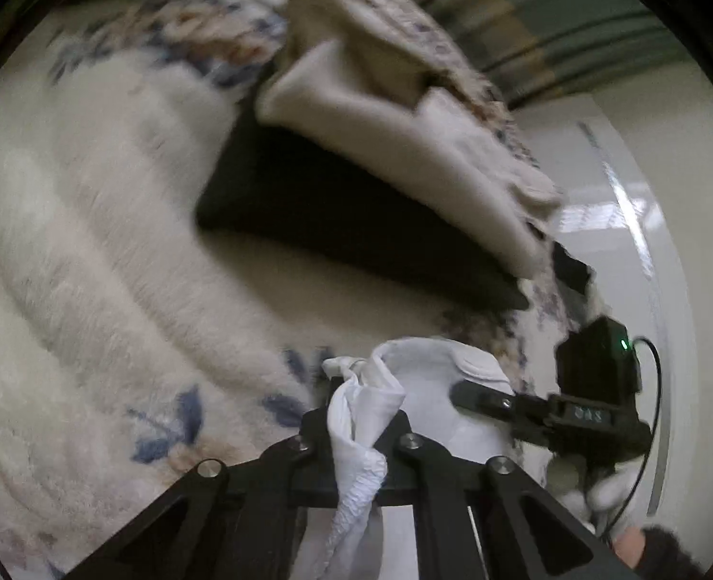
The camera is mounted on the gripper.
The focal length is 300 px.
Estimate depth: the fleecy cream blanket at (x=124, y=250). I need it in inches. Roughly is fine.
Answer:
3 in from the camera.
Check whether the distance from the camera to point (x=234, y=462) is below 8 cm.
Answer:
no
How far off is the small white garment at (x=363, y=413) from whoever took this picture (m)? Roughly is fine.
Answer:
The small white garment at (x=363, y=413) sits about 0.10 m away.
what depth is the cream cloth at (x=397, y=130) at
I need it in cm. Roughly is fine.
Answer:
11 cm or so.
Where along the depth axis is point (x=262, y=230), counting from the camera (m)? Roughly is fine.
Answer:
The depth is 0.12 m.
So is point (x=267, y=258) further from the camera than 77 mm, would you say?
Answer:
yes
